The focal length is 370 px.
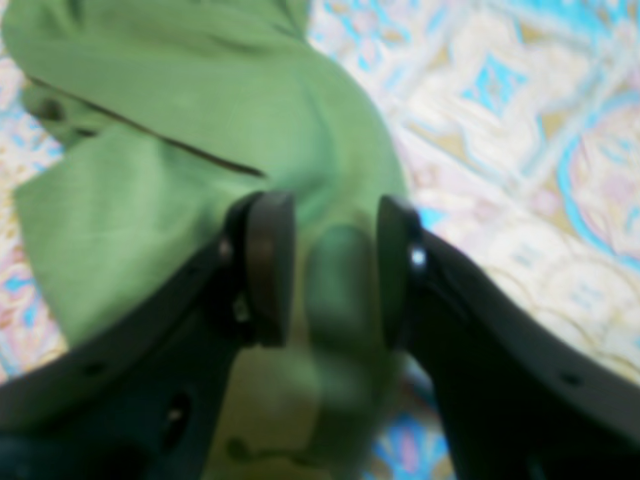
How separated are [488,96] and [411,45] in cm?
5.6

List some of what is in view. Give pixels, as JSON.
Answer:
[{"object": "t-shirt", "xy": [182, 134]}]

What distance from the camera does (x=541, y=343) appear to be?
2.38 inches

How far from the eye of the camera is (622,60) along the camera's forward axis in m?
0.169

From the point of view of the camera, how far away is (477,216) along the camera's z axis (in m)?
0.176

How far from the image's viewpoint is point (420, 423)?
16.3cm

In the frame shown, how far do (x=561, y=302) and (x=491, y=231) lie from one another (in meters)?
0.042

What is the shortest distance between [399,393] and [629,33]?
0.203m

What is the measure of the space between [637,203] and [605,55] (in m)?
0.075

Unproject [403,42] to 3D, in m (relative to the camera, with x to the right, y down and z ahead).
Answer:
(0.049, -0.114, 0.210)

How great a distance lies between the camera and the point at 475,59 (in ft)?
0.633

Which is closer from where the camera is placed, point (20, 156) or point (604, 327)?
point (604, 327)

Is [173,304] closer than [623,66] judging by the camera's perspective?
Yes

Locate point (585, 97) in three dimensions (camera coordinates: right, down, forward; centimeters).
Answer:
(12.8, -6.9, 17.1)

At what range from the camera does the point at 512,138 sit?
178mm

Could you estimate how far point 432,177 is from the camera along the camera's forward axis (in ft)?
0.612

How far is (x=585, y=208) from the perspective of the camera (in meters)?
0.162

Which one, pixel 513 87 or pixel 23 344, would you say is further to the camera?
pixel 23 344
